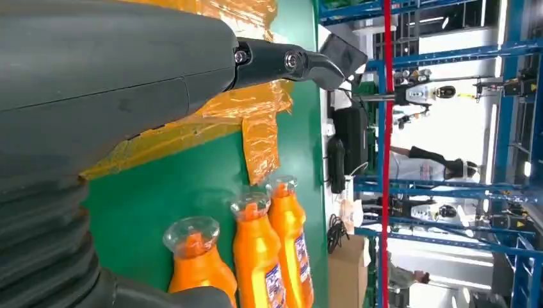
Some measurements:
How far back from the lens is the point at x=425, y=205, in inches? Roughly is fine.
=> 139 inches
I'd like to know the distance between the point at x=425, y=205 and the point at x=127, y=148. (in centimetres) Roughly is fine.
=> 392 centimetres
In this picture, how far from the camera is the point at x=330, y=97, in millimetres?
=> 980 millimetres
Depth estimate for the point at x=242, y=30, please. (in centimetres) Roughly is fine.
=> 45 centimetres
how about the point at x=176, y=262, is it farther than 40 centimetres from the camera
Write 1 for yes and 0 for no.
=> 0
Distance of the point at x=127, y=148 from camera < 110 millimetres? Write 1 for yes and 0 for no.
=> 0
